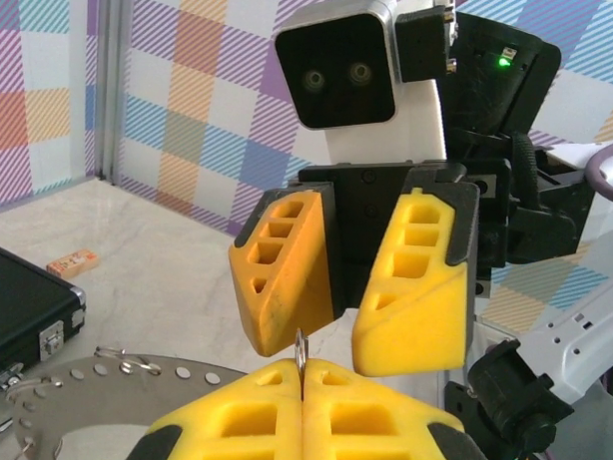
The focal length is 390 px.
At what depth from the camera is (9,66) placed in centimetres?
57.2

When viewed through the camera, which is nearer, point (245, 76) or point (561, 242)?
point (561, 242)

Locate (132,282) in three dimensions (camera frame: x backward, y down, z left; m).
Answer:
(-0.549, 0.075, 0.247)

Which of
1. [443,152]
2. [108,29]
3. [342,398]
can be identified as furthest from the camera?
[108,29]

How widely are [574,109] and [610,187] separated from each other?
42.2 cm

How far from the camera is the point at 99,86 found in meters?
0.743

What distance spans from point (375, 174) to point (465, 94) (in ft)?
0.280

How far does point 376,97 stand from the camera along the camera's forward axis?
15.0 centimetres

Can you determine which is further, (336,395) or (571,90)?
(571,90)

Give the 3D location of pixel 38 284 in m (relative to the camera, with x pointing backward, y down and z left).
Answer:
(-0.410, 0.059, 0.287)

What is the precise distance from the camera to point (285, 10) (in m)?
0.638

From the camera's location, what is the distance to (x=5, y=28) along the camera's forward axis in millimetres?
548

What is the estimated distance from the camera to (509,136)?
0.225 meters

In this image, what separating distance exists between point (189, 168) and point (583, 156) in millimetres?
686

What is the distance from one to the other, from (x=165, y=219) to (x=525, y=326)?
2.287 feet

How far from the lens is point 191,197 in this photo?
824 millimetres

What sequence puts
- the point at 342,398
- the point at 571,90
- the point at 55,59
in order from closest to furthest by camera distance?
the point at 342,398, the point at 571,90, the point at 55,59

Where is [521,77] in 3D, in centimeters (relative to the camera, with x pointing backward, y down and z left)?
(-20.8, -8.0, -11.3)

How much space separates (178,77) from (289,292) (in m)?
0.718

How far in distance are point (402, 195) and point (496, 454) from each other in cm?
41.8

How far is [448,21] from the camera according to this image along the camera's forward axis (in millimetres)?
130

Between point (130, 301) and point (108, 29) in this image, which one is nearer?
point (130, 301)

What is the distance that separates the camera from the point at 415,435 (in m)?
0.060
